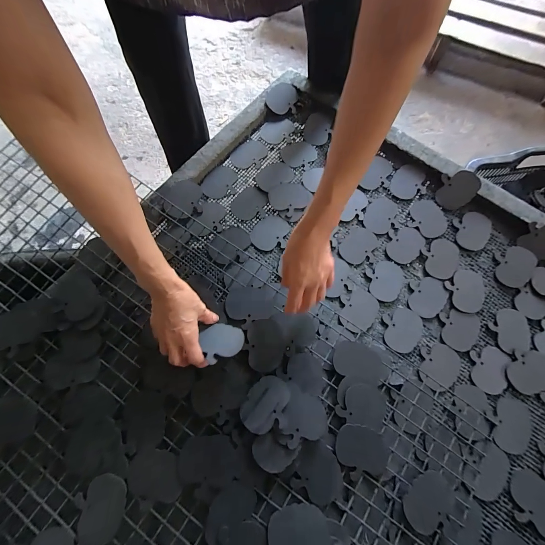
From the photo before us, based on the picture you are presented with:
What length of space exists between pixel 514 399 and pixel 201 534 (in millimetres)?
510

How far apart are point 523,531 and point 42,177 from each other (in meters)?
0.94

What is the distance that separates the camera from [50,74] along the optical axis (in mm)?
196

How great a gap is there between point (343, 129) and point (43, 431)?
1.874 ft

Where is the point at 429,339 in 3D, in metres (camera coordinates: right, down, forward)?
(0.275, 0.118, 0.450)

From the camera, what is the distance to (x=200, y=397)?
389 mm

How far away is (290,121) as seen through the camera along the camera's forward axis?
567 millimetres

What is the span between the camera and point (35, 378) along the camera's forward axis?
15.70 inches

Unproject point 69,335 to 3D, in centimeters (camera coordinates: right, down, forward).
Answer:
(-31.9, 9.9, 40.2)

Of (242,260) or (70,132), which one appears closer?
(70,132)

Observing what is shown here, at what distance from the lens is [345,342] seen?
0.42m

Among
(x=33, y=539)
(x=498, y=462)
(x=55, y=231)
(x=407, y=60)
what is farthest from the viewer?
(x=55, y=231)

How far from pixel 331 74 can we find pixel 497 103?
730 mm

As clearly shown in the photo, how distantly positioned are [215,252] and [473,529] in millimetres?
566

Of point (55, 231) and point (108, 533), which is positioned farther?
point (55, 231)

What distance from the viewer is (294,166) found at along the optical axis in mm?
537

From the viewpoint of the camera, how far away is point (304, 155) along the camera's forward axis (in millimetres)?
547

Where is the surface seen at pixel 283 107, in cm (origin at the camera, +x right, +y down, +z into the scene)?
(2.4, -36.6, 56.8)

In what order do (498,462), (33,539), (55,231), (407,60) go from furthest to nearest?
(55,231) → (498,462) → (33,539) → (407,60)

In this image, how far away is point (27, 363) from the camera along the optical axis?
40.2cm

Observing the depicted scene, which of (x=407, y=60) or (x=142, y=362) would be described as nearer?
(x=407, y=60)

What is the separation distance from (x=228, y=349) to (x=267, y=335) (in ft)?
0.22

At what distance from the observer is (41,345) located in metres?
0.41
